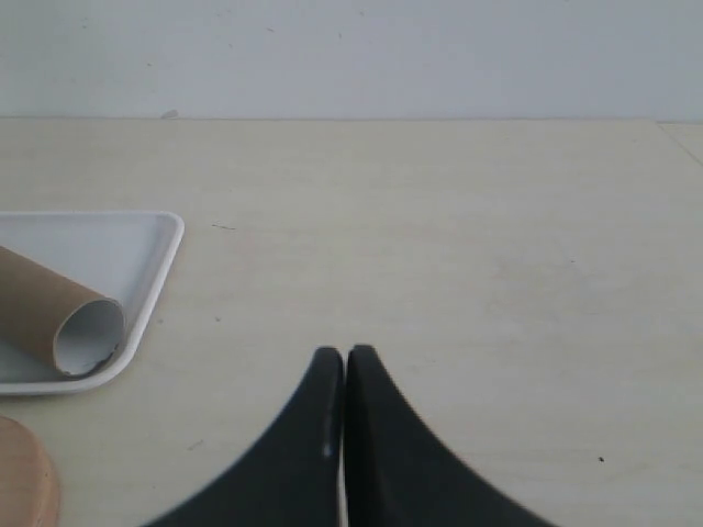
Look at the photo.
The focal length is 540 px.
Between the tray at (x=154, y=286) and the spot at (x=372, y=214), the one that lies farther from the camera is the spot at (x=372, y=214).
